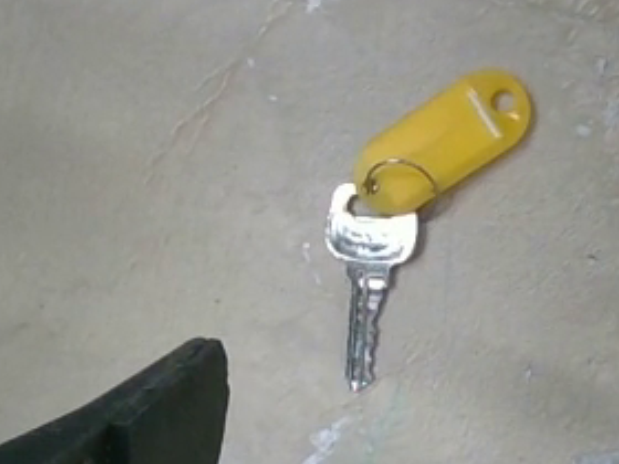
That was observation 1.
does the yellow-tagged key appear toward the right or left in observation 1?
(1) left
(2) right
(2) right
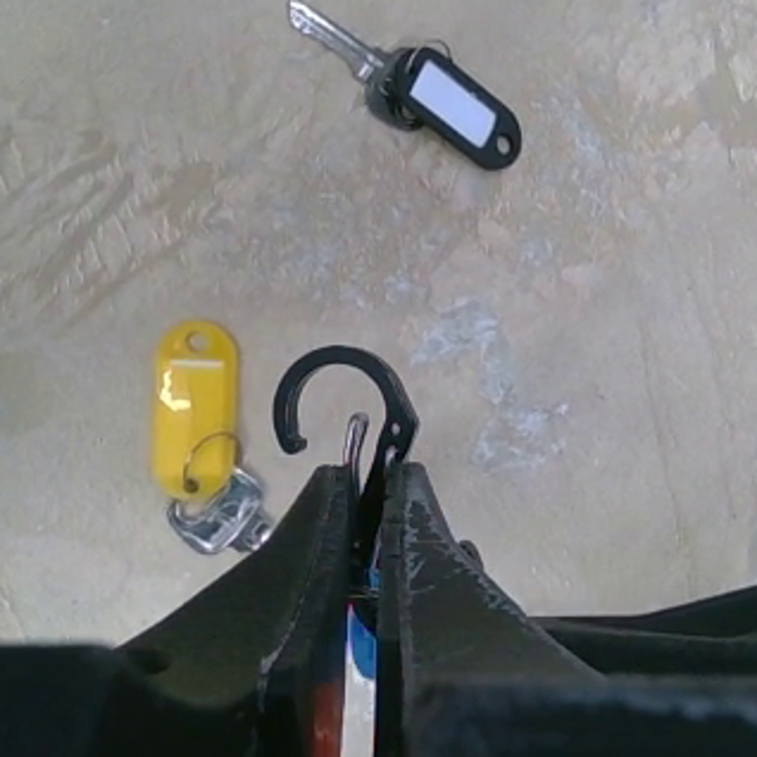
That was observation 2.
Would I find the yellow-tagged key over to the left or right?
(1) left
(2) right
(1) left
